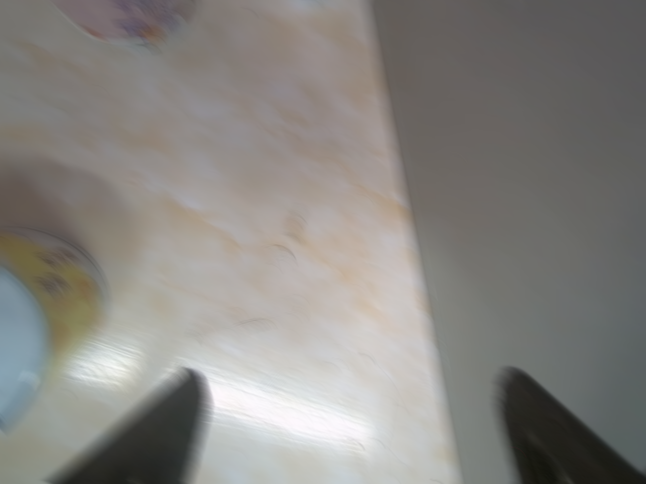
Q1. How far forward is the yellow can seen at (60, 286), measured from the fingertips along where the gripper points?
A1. 4.8cm

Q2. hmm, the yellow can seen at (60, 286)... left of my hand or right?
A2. Left

